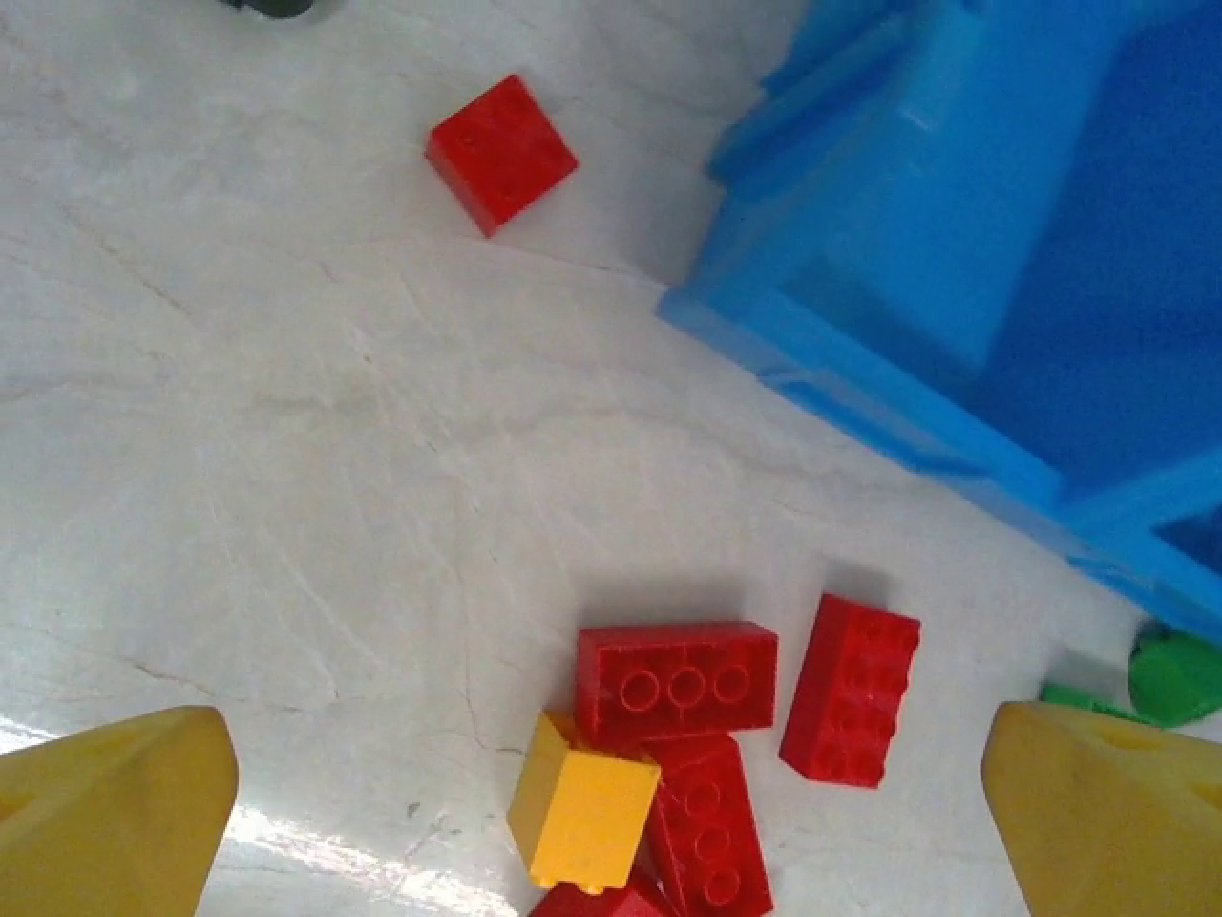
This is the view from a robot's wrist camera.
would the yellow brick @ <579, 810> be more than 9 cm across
Nope
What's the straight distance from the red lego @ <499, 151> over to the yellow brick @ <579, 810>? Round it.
19 cm
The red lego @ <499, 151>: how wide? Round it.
3 cm
